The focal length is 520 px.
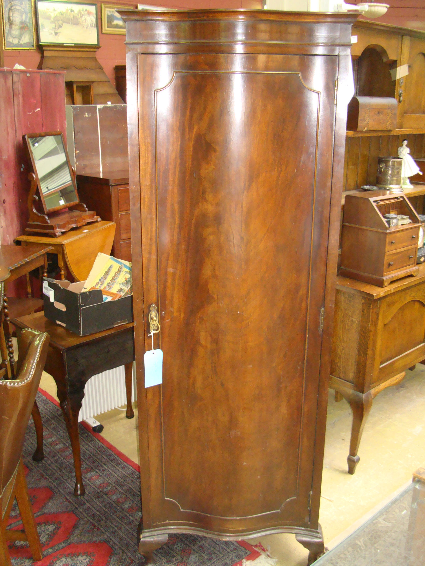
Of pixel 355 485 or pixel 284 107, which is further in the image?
pixel 355 485

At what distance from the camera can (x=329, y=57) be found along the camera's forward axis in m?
1.50

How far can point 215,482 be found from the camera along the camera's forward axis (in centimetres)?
184

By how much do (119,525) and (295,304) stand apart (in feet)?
4.21

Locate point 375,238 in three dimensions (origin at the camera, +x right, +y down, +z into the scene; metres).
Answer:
(0.79, -0.22, 2.54)

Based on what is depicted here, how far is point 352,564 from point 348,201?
1.72m

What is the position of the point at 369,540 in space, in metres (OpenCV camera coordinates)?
(0.43, 0.71, 1.43)

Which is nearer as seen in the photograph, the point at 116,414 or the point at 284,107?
the point at 284,107

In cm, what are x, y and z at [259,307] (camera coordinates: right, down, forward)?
(15, 8, 168)

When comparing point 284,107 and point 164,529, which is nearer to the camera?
point 284,107

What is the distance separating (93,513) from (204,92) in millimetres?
1830

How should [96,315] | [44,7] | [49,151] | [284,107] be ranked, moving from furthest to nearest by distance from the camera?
[44,7], [49,151], [96,315], [284,107]

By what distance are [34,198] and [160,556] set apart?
108 inches

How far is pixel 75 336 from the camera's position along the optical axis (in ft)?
7.43

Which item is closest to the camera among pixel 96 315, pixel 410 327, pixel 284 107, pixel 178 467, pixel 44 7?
pixel 284 107

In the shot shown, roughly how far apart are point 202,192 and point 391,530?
44.0 inches

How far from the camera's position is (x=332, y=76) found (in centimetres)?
152

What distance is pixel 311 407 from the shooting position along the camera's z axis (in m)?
1.83

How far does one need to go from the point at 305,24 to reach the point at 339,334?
1.58m

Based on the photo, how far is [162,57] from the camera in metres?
1.48

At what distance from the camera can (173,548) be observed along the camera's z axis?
211 centimetres

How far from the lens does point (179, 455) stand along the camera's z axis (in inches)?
72.8

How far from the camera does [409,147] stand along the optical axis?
3.37m
